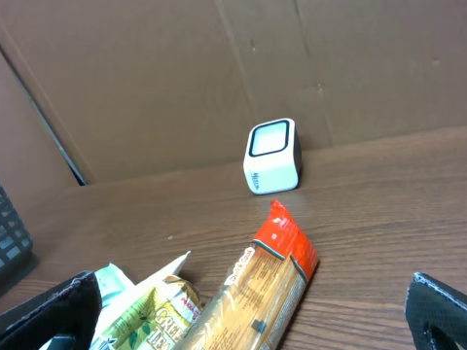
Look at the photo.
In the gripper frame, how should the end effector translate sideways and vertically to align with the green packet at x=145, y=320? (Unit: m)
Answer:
0.107 left; 0.190 down
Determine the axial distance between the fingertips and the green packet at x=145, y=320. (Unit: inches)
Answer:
5.9
